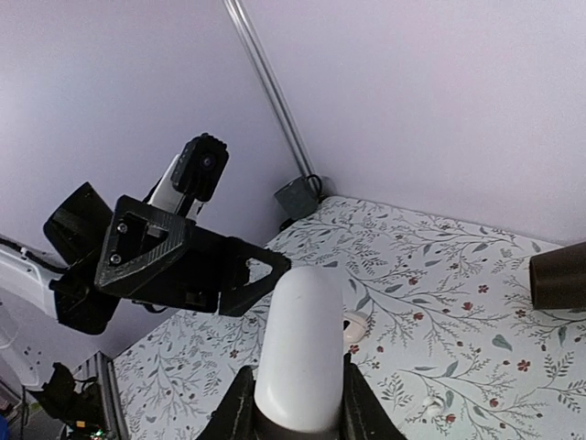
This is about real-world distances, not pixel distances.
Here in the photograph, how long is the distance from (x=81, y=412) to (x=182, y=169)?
1.699 feet

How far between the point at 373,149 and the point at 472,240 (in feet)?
0.910

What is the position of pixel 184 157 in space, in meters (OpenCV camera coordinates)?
(-0.090, -0.050, 0.242)

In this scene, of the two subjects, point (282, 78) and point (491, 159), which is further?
point (282, 78)

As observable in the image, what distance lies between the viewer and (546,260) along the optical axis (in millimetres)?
302

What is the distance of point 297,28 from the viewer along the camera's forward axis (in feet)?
1.918

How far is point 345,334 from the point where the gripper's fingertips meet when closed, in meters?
0.352

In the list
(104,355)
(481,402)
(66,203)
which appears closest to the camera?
(66,203)

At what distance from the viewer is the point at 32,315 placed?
522mm

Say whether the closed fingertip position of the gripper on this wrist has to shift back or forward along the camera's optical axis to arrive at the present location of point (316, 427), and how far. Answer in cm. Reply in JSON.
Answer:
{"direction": "back", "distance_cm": 2.8}

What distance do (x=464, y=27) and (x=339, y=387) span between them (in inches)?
18.37

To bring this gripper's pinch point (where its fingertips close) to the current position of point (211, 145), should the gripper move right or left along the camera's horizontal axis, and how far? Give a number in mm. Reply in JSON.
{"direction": "left", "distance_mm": 70}

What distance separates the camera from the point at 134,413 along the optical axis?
432 millimetres

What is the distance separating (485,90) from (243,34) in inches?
22.95

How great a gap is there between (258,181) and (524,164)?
0.615 m

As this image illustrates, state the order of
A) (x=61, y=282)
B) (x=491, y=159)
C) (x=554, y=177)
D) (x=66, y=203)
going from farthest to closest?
(x=491, y=159) → (x=554, y=177) → (x=61, y=282) → (x=66, y=203)

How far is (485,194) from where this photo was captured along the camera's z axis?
0.470 meters

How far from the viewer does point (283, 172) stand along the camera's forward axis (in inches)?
33.28

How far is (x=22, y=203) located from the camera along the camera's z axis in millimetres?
481

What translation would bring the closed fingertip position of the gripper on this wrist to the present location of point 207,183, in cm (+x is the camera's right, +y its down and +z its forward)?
(-7.4, -8.1, 16.2)

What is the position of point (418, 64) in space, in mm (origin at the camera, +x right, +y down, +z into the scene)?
(202, -248, 436)

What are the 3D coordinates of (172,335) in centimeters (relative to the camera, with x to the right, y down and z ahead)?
(-25.6, 24.5, 59.3)

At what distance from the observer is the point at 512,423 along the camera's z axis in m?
0.228

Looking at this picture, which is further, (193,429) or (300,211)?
(300,211)

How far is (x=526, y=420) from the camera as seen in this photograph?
0.221 metres

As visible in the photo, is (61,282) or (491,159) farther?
(491,159)

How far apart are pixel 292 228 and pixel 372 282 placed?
314 millimetres
